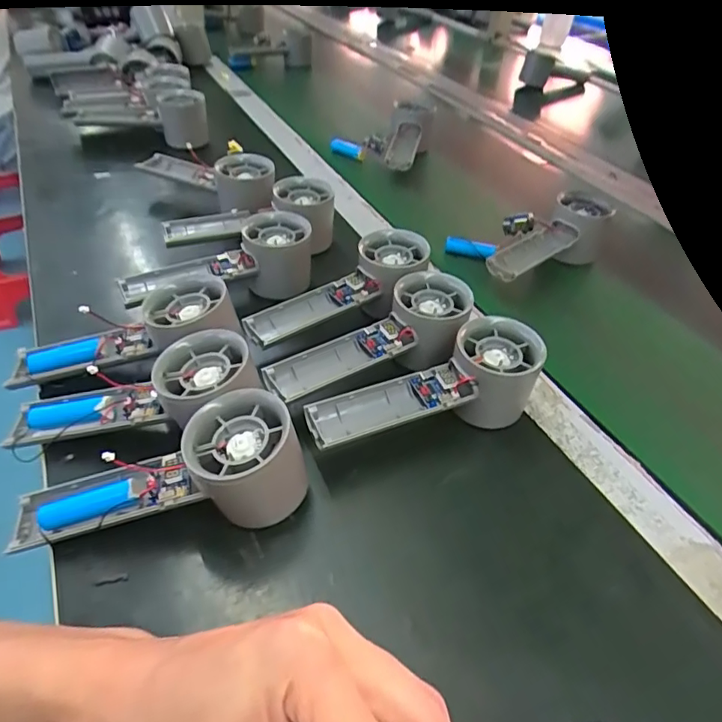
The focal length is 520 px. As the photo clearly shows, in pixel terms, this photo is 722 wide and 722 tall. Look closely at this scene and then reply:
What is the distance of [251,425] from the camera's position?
11.28 inches

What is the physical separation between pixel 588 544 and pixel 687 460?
0.38 meters

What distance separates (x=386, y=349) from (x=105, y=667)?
240 mm

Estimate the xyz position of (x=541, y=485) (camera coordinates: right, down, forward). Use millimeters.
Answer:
(115, 79, 333)

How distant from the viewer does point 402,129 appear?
690 mm

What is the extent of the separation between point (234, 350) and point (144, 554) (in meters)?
0.12

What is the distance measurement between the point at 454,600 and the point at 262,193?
1.378ft

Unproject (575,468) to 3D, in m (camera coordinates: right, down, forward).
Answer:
(0.141, 0.070, 0.342)

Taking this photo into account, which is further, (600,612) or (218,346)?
(218,346)

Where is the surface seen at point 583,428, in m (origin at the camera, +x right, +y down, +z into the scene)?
(0.156, 0.047, 0.365)

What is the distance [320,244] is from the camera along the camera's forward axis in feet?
1.63

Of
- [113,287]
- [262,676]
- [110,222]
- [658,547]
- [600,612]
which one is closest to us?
[262,676]

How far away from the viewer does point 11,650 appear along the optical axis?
0.683ft

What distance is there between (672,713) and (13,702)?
280 millimetres

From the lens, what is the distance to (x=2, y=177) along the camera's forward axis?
1.10m

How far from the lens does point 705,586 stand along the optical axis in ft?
0.94

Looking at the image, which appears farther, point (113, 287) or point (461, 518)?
point (113, 287)

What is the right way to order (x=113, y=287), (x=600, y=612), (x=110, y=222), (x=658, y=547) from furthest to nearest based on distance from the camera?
(x=110, y=222), (x=113, y=287), (x=658, y=547), (x=600, y=612)

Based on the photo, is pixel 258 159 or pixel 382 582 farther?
pixel 258 159

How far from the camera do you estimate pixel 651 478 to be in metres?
0.34

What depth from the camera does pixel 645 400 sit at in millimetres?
597

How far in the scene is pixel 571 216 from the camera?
1.735ft

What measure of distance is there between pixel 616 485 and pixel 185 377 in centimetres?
27.8
